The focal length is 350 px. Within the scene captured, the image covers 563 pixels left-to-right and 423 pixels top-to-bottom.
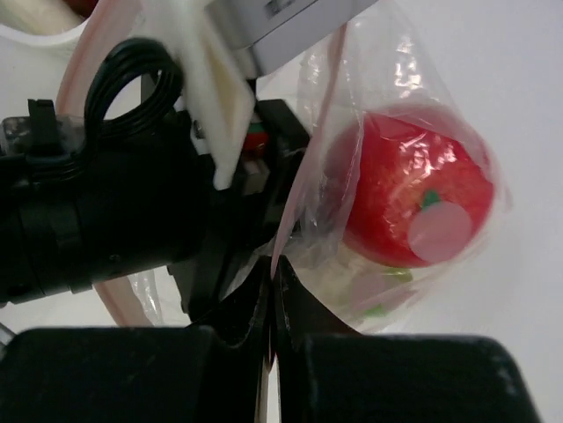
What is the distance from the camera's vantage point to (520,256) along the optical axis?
15.08 inches

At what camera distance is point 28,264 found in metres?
0.096

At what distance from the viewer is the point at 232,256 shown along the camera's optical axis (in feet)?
0.422

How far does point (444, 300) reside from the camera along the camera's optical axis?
1.250 ft

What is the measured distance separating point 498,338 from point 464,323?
4.0cm

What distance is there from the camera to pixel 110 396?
1.18 inches

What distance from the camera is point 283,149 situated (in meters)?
0.103

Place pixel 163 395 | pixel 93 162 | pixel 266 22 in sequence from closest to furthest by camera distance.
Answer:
pixel 163 395 → pixel 266 22 → pixel 93 162

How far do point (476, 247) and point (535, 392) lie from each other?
6.42 inches

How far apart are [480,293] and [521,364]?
8.4 cm

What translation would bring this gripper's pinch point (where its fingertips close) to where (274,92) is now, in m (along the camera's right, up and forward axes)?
(-0.005, 0.167, 0.266)

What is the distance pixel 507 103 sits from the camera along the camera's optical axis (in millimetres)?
407

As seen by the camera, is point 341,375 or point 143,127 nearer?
point 341,375

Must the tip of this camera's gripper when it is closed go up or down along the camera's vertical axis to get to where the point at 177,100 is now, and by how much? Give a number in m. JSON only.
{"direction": "up", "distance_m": 0.057}

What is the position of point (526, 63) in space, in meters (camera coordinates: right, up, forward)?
(0.297, 0.182, 0.413)

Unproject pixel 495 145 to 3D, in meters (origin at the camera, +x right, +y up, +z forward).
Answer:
(0.252, 0.080, 0.401)

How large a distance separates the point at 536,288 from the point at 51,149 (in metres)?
0.459

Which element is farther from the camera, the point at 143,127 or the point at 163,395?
the point at 143,127

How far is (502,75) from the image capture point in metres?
0.412

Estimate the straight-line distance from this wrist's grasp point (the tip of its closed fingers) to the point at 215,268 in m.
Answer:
0.029

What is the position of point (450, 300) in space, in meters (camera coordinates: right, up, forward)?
(0.188, -0.096, 0.380)

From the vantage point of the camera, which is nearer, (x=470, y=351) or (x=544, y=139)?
(x=470, y=351)

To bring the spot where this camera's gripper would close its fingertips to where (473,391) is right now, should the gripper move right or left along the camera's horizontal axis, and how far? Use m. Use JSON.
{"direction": "right", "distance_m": 0.021}

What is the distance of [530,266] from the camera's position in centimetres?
38.1

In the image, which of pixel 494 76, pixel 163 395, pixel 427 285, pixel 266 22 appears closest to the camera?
pixel 163 395

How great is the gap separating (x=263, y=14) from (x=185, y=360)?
0.073 meters

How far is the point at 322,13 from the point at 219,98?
0.033 metres
